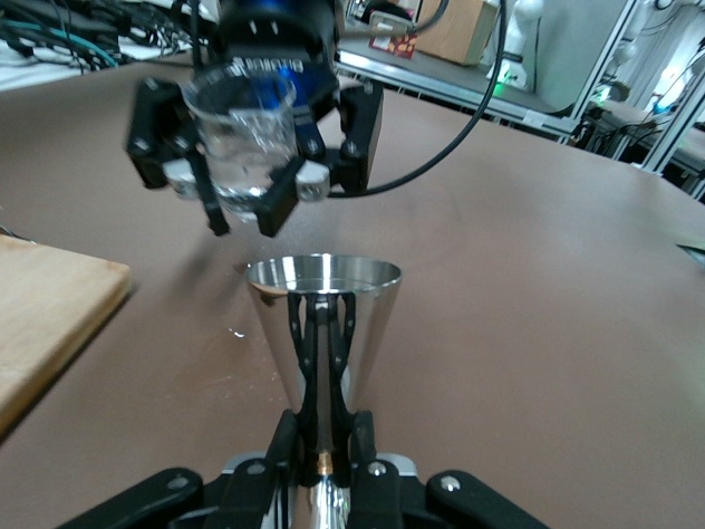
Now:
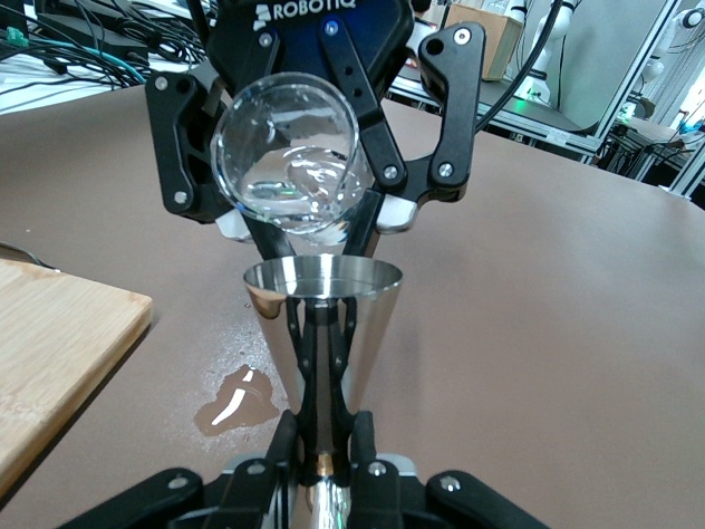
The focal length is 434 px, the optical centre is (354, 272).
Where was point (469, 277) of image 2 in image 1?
[446, 247]
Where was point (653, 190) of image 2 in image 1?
[625, 167]
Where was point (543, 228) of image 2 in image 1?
[519, 202]
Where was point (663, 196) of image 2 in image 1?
[635, 173]
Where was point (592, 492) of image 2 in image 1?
[564, 436]
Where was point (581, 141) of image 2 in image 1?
[557, 122]
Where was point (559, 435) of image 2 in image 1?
[533, 387]
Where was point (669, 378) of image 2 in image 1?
[638, 336]
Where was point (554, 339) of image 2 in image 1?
[529, 302]
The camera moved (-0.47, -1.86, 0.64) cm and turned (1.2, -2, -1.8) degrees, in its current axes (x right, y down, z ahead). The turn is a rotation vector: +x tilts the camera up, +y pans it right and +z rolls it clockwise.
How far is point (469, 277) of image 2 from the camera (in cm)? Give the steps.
Same point in image 1: (446, 247)
Lens distortion: small
Corrected for the turn = (446, 247) rotated by (-1.2, 2, 1.8) degrees = (462, 259)
Disparity in y = 259 - 277 = -18 px
Pixels from centre = 259 - 272 = -13 px
Depth = (focal length * move down - pixels from centre * move ahead) / disparity = (434 * (-1.86) - (-13) * 0.64) / (-18) = (-807.24 - (-8.32)) / (-18) = -798.92 / (-18) = 44.4 cm
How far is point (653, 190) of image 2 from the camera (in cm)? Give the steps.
Same point in image 1: (625, 167)
Lens distortion: small
Corrected for the turn = (625, 167) rotated by (-1.2, 2, 1.8) degrees = (648, 183)
Disparity in y = 183 - 190 = -7 px, too small to triangulate
Estimated depth ≈ 111.6 cm
